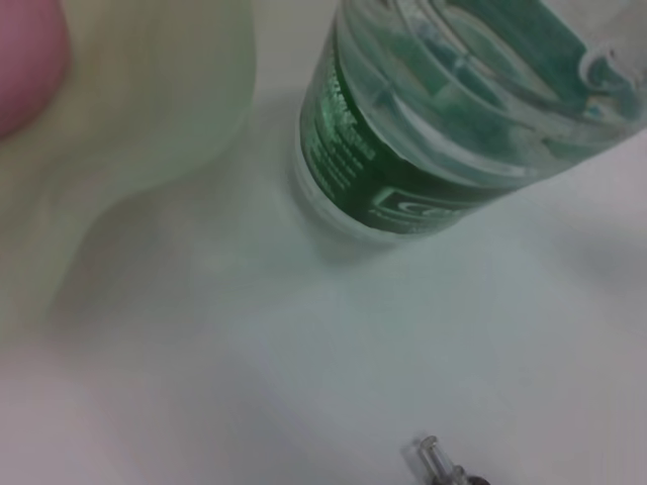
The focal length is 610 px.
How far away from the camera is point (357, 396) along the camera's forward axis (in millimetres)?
192

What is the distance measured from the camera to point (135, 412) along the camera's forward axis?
0.597 feet

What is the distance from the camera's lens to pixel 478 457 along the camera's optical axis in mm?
195

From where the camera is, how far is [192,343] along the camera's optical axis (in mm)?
187

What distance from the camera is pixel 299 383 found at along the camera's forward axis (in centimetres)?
19.0

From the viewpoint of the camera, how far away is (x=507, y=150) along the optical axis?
102 mm

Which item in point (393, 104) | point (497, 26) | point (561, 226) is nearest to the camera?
point (497, 26)

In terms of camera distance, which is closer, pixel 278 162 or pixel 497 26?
pixel 497 26

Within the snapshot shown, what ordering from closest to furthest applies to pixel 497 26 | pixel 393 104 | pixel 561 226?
pixel 497 26, pixel 393 104, pixel 561 226

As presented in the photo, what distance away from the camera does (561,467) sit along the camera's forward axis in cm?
19.8

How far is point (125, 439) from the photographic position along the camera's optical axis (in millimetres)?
180

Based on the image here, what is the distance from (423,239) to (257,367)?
68 millimetres

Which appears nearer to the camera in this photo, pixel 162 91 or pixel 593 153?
pixel 593 153

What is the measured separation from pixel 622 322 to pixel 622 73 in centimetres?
15.0

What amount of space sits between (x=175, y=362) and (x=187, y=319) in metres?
0.013

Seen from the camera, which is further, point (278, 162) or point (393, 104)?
point (278, 162)

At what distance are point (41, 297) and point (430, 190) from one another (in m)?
0.121

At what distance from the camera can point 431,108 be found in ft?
0.331

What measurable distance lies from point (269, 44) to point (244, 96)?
0.79 inches

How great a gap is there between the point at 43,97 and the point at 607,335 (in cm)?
19.4

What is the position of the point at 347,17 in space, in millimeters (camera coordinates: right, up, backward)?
(6, 42, -113)

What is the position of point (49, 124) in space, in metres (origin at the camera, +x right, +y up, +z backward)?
(-0.081, 0.037, -0.188)

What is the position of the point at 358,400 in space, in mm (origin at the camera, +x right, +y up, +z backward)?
(13, -48, -192)
